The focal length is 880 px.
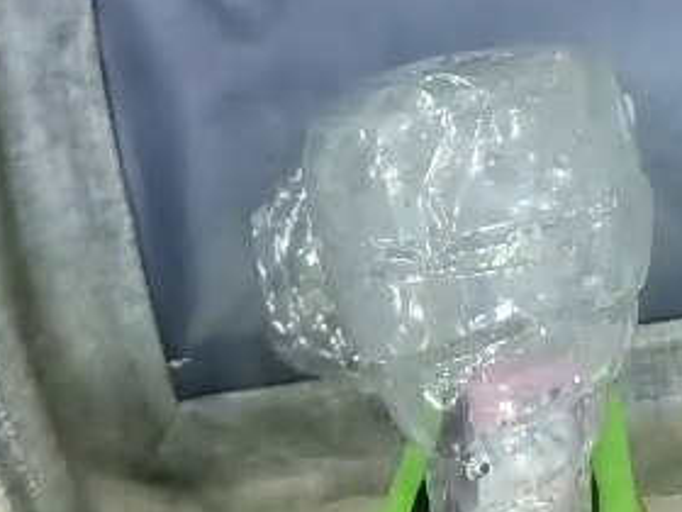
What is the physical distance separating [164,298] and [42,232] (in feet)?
0.151

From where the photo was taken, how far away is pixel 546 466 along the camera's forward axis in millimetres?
112

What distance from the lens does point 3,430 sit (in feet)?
0.779

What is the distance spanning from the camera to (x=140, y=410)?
0.296 m

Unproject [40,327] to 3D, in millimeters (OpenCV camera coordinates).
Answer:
(-95, 23, 268)

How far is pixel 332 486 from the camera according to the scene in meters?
0.289

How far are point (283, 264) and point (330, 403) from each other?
87 millimetres

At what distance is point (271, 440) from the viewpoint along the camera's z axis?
299 mm

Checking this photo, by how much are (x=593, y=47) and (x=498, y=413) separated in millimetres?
179

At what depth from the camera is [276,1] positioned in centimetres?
26.0

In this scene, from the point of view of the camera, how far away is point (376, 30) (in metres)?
0.261

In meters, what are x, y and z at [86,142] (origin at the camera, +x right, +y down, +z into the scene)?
(-0.082, -0.035, 0.273)

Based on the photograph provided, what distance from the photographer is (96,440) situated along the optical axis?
283 mm

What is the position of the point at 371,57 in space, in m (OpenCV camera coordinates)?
(0.009, -0.060, 0.264)

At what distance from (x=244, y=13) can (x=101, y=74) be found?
50 millimetres

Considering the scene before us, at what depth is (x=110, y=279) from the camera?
28.5cm
